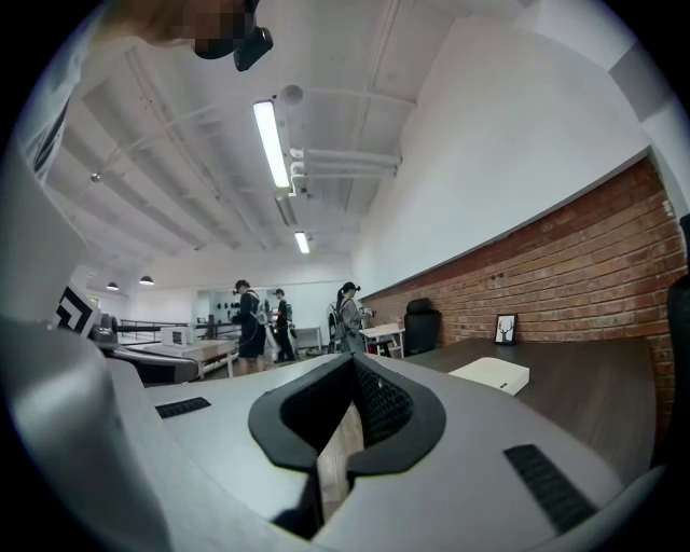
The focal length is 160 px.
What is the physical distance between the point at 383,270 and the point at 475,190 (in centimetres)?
192.4

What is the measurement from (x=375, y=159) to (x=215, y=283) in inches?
216.66

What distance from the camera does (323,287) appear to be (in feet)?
16.637

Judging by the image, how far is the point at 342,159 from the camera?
1622 millimetres

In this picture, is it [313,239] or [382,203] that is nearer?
[382,203]

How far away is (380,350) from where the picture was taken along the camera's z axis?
204.7cm

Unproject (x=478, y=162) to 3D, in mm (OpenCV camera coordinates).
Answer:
(786, -717, 757)

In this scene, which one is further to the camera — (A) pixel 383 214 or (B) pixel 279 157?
(A) pixel 383 214

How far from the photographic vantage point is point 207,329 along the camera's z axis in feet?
12.079

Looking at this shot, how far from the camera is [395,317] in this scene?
2635 mm

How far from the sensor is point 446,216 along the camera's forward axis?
115.0 cm

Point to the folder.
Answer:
(490, 374)

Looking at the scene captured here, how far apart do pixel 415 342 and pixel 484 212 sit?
54.91 inches

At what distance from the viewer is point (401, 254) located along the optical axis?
1.993 m

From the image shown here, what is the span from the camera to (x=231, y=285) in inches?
171.75

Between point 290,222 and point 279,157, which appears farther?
point 290,222

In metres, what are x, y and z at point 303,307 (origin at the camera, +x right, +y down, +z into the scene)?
(-1.544, 0.994, 4.837)

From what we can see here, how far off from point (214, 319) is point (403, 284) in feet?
17.877
